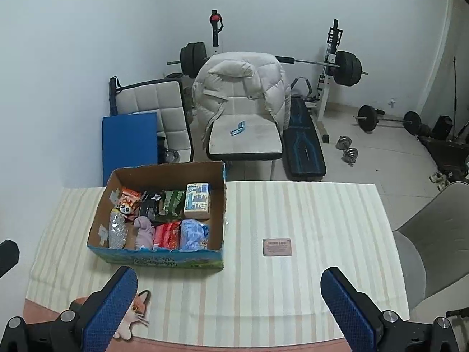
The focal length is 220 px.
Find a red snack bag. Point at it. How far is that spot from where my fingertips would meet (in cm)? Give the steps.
Where the fingertips would meet: at (229, 265), depth ≈ 12.9 cm
Red snack bag: at (167, 235), depth ≈ 53.9 cm
Forward = object depth − fingertip depth = 53.9 − 12.9 = 41.0 cm
Right of the fingertips ≈ -15.4 cm
Down from the fingertips ≈ 4.2 cm
Distance = √(forward² + right² + down²) = √(41.0² + (-15.4)² + 4.2²) = 44.0 cm
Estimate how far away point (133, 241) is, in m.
0.577
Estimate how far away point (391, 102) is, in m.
1.928
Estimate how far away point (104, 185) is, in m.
1.019
